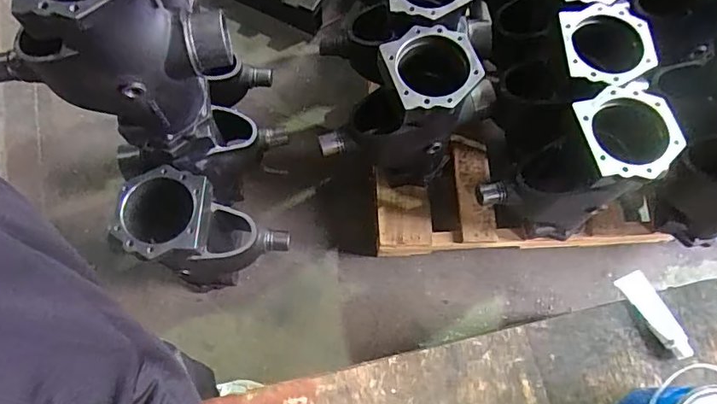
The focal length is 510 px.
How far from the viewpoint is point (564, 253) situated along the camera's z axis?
1396mm

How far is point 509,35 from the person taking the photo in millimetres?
1187

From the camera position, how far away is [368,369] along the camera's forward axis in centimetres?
85.1

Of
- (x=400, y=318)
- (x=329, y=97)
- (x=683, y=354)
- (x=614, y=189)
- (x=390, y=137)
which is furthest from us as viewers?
(x=329, y=97)

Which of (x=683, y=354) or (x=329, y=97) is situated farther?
(x=329, y=97)

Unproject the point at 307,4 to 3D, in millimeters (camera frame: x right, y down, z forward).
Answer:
(-163, -631, 1626)

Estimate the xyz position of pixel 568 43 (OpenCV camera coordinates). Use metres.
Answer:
(0.409, -0.310, 1.001)

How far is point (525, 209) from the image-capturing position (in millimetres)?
1141

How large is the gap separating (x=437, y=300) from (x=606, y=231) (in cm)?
45.8

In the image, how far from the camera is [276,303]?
4.542 feet

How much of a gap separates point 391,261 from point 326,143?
0.424 m

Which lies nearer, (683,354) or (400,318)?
(683,354)

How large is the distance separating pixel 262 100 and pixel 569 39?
90.9 cm

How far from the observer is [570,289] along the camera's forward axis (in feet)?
4.477

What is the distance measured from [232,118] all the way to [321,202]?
353 millimetres

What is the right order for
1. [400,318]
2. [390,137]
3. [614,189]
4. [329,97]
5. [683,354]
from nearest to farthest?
[683,354]
[614,189]
[390,137]
[400,318]
[329,97]

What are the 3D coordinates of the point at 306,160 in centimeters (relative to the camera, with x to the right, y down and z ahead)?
(-15.7, -12.6, 153.5)

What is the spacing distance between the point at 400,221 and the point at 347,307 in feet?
0.940

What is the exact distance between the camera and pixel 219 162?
4.205 ft

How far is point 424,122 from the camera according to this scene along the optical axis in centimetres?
102.0

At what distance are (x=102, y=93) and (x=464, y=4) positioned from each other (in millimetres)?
711

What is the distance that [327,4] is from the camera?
1586 mm

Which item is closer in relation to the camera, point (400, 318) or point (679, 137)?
point (679, 137)
